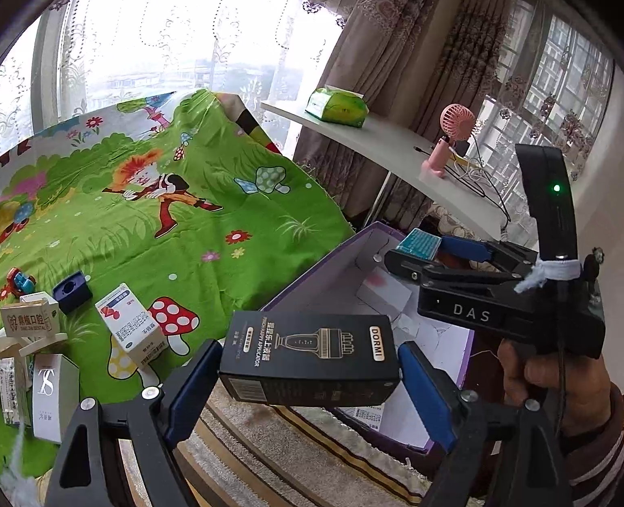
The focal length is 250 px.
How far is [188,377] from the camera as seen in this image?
7.7 centimetres

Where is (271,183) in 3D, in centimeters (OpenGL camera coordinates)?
(-7.0, 12.1, -41.5)

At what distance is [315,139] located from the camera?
0.955 meters

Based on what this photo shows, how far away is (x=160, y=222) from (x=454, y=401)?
1.250ft

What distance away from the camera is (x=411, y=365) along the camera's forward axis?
0.092 metres

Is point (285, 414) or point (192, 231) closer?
point (285, 414)

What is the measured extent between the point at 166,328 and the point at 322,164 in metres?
1.008

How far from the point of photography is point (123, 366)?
0.555ft

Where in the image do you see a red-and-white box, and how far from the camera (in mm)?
(131, 326), 166 mm

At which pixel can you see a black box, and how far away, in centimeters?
[309, 354], 10.5 centimeters

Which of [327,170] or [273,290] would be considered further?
[327,170]

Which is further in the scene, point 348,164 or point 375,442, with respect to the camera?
point 348,164

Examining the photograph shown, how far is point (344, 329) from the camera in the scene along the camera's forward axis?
11.6cm

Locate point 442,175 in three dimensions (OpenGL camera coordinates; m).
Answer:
(0.304, 0.189, -0.509)

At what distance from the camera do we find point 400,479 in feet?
0.350

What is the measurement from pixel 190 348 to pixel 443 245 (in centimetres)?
26.9

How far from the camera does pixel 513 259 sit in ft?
0.503

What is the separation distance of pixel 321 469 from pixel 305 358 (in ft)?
0.255

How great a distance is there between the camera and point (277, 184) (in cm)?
41.6

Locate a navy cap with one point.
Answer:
[72, 292]
